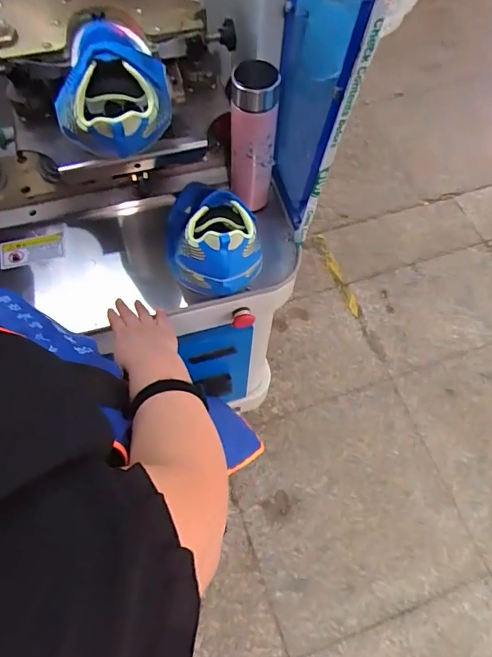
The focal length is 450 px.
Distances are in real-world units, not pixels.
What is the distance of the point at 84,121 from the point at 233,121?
0.207 m

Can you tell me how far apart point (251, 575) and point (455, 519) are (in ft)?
2.011

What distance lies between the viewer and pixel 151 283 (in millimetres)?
835

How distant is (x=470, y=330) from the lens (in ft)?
5.021

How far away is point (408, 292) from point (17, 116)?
1326 mm

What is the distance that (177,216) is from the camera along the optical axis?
0.744 m

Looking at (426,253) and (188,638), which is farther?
(426,253)

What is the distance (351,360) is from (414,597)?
0.697 meters

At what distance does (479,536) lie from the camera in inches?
50.70

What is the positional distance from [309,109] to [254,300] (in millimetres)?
301

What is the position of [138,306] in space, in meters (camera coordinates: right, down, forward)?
(-0.161, -0.033, 0.673)

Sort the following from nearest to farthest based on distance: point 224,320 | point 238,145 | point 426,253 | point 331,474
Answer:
point 238,145 < point 224,320 < point 331,474 < point 426,253

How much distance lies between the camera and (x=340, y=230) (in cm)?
172.9

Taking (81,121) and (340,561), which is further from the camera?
(340,561)

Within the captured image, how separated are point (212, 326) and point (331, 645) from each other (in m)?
0.987

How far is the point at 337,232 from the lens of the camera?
1.725m

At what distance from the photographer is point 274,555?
1.267m

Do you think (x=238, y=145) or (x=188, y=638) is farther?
(x=238, y=145)

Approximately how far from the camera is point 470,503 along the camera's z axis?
132.8 cm

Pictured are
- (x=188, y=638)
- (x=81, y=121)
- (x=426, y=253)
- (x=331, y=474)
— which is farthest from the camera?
(x=426, y=253)

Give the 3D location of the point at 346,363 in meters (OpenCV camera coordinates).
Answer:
(0.336, 0.117, 1.506)

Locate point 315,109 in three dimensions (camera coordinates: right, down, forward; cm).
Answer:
(10.3, -32.7, 66.9)

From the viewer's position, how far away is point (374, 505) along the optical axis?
1306 mm
